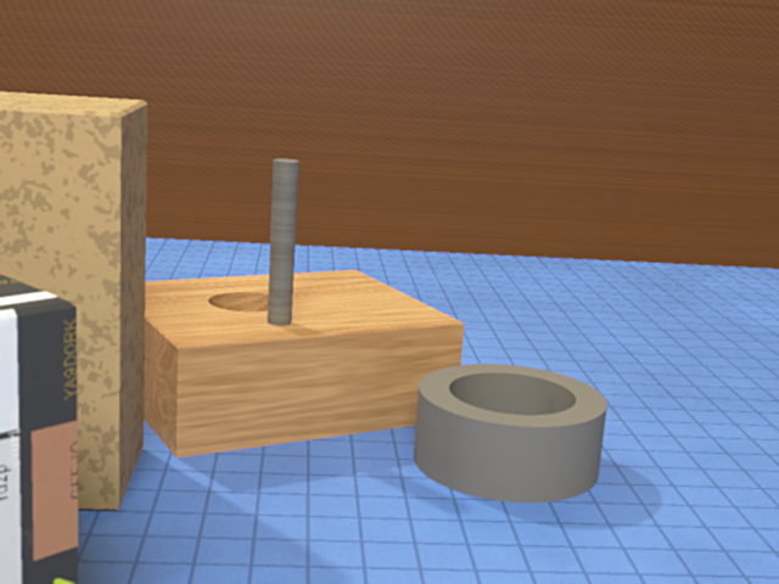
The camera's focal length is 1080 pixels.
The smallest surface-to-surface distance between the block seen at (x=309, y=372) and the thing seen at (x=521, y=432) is 7 millimeters.
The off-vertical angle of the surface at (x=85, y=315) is 0 degrees.
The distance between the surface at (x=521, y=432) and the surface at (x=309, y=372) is 60 millimeters.
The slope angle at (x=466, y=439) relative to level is 90 degrees.
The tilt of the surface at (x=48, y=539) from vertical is 0 degrees.
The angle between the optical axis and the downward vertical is 76 degrees.
